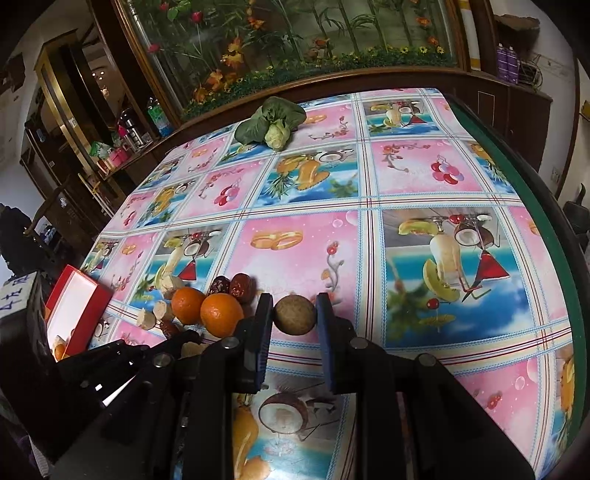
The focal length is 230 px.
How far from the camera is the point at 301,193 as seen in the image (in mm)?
254

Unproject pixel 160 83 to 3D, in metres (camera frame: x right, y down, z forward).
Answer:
(-0.845, -1.028, 1.005)

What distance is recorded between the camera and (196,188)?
0.369 meters

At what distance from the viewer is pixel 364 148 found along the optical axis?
0.929ft

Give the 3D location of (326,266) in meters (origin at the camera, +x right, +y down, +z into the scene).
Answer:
(0.027, 0.018, 0.181)

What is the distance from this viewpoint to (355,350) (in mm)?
73

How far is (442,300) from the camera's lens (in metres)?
0.129

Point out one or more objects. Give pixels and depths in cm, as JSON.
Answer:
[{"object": "round brown fruit", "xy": [295, 316], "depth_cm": 10.4}]

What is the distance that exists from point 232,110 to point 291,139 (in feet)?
3.190

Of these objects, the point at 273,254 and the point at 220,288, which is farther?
the point at 273,254

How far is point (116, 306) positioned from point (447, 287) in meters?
0.371

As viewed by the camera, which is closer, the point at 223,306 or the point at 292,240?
the point at 223,306

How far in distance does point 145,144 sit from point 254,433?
6.178ft

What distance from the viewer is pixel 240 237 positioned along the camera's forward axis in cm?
23.6

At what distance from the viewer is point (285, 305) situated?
10.8cm

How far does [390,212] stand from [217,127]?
4.292 feet

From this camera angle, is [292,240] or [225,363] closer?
[225,363]

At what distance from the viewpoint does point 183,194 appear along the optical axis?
0.373 metres
